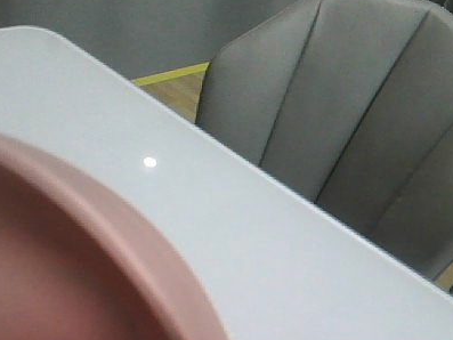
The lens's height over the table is 35.9 centimetres.
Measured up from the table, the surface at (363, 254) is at 0.0 centimetres.
